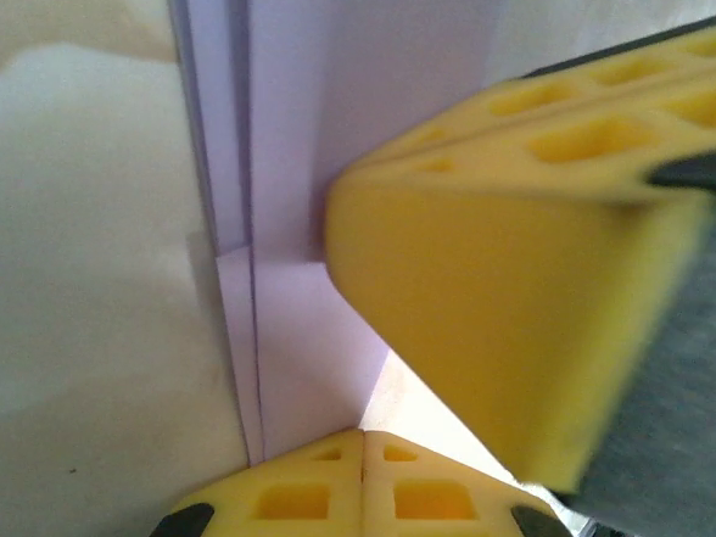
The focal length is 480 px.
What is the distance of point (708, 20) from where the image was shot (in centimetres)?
7.2

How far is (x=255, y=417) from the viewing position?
7.3 centimetres

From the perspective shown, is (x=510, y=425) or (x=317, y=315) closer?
(x=510, y=425)

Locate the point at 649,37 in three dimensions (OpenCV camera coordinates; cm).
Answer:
(4.4, -3.5, 7.3)

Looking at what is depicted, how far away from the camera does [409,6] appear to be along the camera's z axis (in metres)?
0.070

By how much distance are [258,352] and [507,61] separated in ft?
0.228

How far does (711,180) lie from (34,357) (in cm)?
6.2

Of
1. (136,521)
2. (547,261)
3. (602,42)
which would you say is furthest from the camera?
(602,42)

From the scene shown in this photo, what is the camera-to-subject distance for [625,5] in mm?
117

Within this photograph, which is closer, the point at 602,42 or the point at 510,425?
the point at 510,425

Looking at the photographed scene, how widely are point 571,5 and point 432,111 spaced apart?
4.8 centimetres

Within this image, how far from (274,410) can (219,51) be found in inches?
2.02

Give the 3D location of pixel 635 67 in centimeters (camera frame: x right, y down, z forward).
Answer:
(3.6, -2.6, 6.3)

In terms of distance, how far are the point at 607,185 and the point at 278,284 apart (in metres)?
0.045

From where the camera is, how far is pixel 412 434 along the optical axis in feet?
0.354

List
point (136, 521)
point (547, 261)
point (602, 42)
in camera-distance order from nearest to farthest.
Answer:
point (547, 261)
point (136, 521)
point (602, 42)

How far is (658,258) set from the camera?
0.111ft

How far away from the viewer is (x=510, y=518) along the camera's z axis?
0.198ft

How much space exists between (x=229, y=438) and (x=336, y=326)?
2.4 centimetres

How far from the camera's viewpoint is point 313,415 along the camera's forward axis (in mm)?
82

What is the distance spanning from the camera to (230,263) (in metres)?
0.062

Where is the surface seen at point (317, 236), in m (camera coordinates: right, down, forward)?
(-0.006, -0.005, 0.071)
